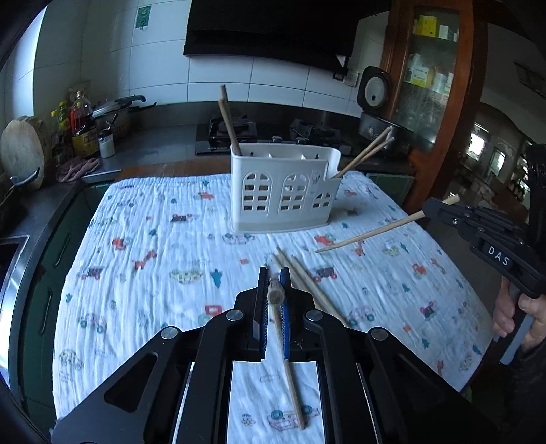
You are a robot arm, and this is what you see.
Which is closer to the camera if you compare pixel 120,225 and pixel 442,129? Pixel 120,225
Compute the depth of pixel 321,198 in camera coordinates. I need it in centimeters. 37.6 cm
I need the actual distance from pixel 321,198 to pixel 120,225, not the on-screen one. I need it in centimeters. 39.7 cm
Compute the norm of the vector from pixel 287,45 to pixel 446,302. I need it in centimeters. 121.4 cm
Which is farther out, pixel 200,92 or pixel 233,278? Pixel 200,92
What distance is pixel 446,302 from the camera at? I need it in centimeters. 28.6 cm
What's the distance from my viewpoint to pixel 287,45? I need it in centimeters. 80.9 cm
What's the length of the vector from pixel 442,129 to pixel 200,92? I need it in centimeters. 130.7 cm
